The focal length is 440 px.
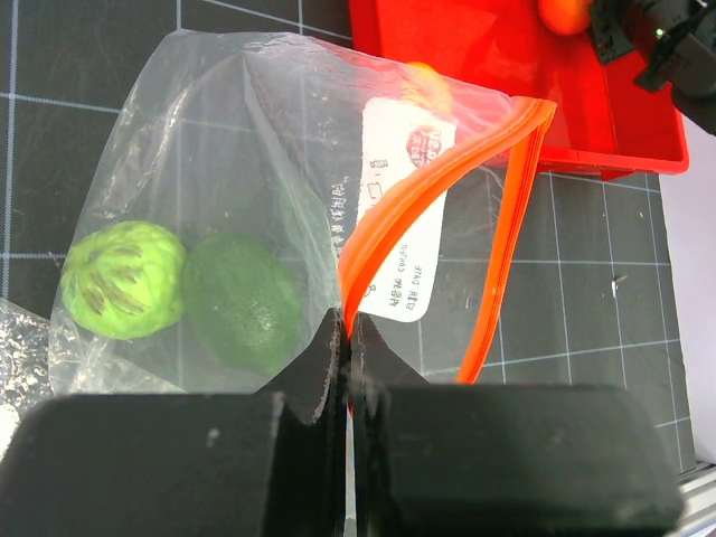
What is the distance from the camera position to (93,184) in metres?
0.304

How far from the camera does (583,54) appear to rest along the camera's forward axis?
0.590 metres

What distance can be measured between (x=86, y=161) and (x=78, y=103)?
0.139 ft

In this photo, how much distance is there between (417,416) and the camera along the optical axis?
1.34 inches

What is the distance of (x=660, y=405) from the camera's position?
1.915ft

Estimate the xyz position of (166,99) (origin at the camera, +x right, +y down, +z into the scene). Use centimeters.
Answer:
(-14.8, -13.2, 33.4)

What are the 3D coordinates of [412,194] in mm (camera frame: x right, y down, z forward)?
(15, -22, 127)

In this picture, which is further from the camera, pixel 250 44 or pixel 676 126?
pixel 676 126

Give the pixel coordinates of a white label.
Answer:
(416,266)

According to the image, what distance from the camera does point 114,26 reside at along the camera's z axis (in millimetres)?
323

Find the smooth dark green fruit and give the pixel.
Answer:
(239, 300)

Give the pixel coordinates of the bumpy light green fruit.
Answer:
(121, 281)

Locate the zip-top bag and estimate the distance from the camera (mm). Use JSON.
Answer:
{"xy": [224, 147], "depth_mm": 342}

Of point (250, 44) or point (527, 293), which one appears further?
point (527, 293)

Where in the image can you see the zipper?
(446, 185)

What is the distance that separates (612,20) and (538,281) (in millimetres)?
288

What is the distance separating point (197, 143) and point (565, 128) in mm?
449

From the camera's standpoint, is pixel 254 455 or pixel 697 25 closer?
pixel 254 455

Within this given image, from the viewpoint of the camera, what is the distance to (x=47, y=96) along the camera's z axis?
0.976 feet

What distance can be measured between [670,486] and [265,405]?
3.0cm

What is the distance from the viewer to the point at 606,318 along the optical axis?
551 millimetres

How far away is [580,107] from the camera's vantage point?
57.2cm
